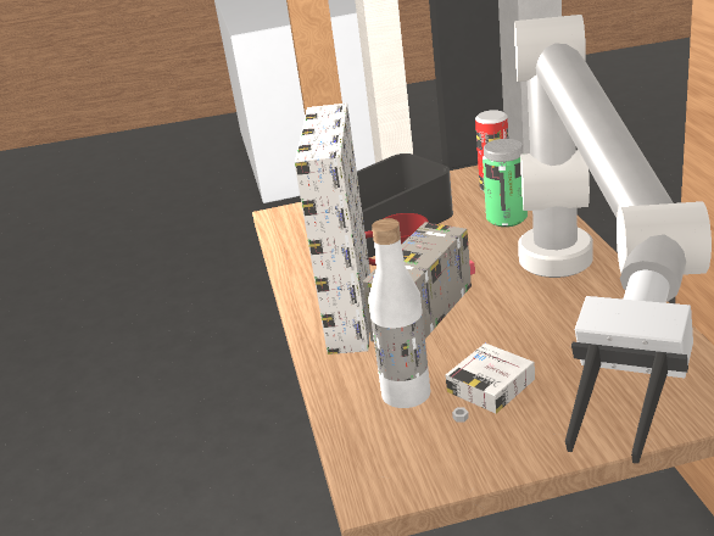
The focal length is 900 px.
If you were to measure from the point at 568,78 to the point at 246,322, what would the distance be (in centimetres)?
191.3

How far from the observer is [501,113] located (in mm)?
1503

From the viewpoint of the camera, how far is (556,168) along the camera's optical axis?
1229 millimetres

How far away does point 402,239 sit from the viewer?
4.206 ft

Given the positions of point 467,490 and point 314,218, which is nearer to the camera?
point 467,490

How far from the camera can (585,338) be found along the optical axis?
2.990ft

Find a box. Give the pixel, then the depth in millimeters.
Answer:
[490,378], 1061 millimeters

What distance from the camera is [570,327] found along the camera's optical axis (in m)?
1.18

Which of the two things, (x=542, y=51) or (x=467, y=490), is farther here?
(x=542, y=51)

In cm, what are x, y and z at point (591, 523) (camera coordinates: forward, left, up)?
(199.4, -51.8, -56.4)

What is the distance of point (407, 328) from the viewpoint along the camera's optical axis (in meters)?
1.02

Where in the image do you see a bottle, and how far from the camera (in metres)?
[397, 323], 1.016 metres

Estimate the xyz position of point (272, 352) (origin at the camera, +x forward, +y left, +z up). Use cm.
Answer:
(273.4, 25.7, -25.7)

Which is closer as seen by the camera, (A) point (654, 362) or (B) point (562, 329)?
(A) point (654, 362)

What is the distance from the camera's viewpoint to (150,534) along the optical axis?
2.13m

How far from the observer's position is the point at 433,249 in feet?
3.97

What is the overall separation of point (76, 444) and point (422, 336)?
5.583 ft

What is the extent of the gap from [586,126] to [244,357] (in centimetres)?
180.2

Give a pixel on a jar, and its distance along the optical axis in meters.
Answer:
(503,182), 1.394 meters

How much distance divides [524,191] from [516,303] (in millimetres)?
154
